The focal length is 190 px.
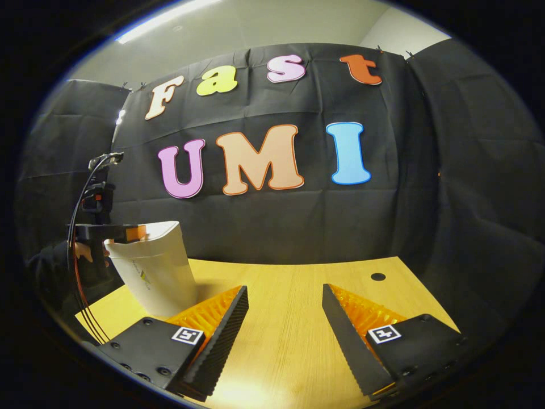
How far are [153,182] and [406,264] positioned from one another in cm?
135.1

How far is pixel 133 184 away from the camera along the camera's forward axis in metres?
0.883

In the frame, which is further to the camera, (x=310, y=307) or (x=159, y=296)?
(x=310, y=307)

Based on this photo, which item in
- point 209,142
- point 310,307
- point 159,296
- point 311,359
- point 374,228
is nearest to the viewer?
point 311,359

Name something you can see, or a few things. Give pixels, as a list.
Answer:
- dark cable (70, 241)

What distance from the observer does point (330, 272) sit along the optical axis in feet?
1.968

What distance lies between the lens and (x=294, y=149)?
0.714 m

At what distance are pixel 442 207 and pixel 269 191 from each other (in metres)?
0.805

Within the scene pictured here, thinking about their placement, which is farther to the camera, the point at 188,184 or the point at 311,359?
the point at 188,184

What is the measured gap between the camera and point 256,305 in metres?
0.453

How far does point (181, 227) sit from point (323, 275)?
2.291 ft

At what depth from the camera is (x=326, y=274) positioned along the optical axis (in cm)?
59.4

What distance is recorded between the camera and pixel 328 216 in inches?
28.01

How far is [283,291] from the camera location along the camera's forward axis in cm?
52.0

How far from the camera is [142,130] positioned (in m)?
0.852

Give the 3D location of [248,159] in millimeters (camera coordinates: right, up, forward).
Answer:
(-100, 214, 752)

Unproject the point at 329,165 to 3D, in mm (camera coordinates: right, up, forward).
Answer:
(219, 179, 692)

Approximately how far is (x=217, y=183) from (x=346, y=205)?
548mm
